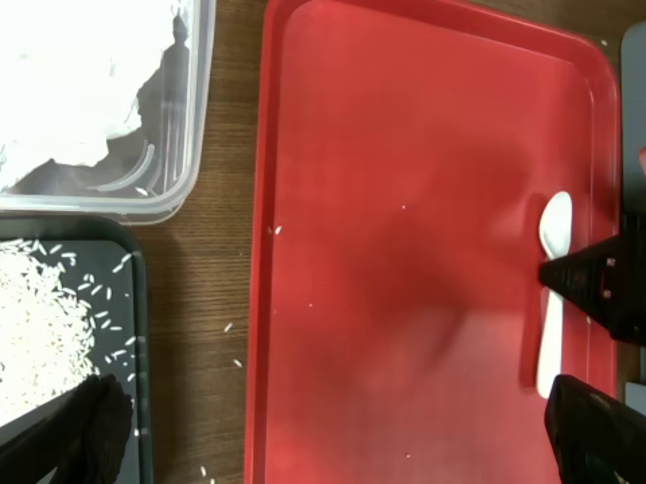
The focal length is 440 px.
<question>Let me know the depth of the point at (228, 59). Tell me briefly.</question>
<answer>The point at (228, 59) sits about 26.9 centimetres away.</answer>
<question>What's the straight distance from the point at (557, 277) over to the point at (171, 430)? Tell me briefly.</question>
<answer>Estimated: 27.9 centimetres.</answer>
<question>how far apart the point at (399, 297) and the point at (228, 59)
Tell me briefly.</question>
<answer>The distance is about 18.9 centimetres.</answer>
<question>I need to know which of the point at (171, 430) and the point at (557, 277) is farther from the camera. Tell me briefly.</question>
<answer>The point at (557, 277) is farther.</answer>
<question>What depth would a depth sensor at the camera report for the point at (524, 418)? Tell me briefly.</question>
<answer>Estimated at 33.1 centimetres.</answer>
